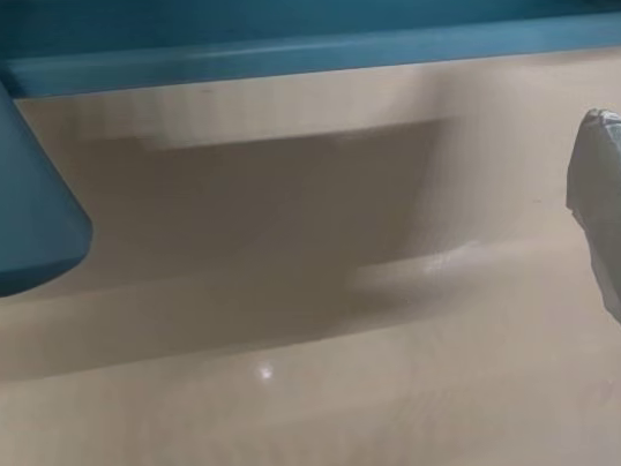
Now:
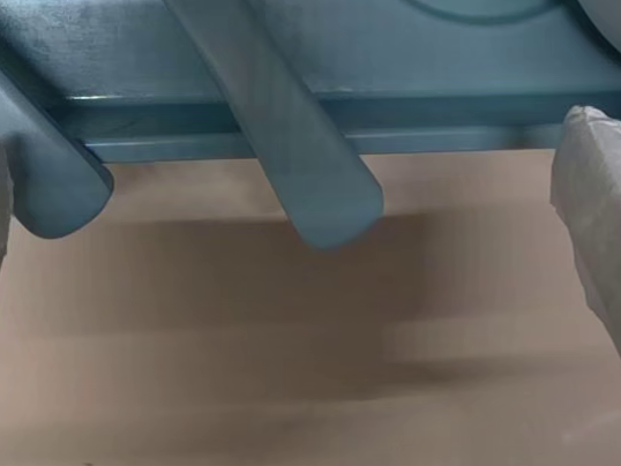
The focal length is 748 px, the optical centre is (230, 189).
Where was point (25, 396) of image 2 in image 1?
out of view
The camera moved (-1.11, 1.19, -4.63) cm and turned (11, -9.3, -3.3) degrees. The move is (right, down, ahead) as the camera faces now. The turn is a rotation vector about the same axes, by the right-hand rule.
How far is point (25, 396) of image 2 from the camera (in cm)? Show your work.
Same point in image 1: out of view, so can't triangulate
Depth ≈ 22.0 cm
